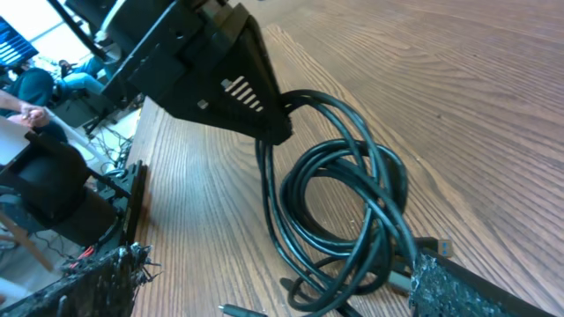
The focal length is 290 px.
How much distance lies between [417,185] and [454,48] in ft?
0.795

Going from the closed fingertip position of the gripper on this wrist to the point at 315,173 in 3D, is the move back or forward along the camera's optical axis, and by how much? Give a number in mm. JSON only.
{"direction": "forward", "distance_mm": 86}

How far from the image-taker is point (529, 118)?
10.83 inches

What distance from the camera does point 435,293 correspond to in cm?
8.2

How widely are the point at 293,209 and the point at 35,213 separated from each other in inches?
11.87

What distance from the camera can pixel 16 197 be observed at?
29.4 centimetres

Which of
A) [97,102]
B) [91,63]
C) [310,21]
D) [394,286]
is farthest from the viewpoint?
[97,102]

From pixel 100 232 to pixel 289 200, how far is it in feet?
1.004

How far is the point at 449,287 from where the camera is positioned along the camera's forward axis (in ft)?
0.247

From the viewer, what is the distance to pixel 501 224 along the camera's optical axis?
0.725 ft

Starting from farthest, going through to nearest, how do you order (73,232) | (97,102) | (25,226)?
(97,102) > (73,232) > (25,226)

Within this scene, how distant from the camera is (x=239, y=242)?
31.6 cm

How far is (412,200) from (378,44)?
0.326 meters

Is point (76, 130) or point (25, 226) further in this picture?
point (76, 130)

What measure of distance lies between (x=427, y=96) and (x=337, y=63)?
193 mm

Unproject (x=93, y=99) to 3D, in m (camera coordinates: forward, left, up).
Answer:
(3.261, 2.138, 0.658)

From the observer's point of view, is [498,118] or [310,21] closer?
[498,118]

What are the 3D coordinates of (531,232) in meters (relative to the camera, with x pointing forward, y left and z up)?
(0.210, -0.187, -0.056)

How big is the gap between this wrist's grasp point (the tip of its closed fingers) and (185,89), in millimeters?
109

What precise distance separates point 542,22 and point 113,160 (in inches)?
117.03

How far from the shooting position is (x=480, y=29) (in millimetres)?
402

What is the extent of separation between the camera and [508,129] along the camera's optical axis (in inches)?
10.82

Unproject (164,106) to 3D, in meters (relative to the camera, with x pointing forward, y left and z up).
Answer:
(0.162, 0.066, 0.029)

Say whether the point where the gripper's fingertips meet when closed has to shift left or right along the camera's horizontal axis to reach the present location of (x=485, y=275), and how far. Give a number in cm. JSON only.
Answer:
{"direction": "right", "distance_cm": 14.8}

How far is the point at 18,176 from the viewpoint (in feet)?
0.927

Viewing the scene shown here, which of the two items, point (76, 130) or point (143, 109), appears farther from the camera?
point (76, 130)

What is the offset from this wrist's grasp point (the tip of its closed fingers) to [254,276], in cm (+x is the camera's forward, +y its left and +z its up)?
(18.5, 2.5, -8.2)
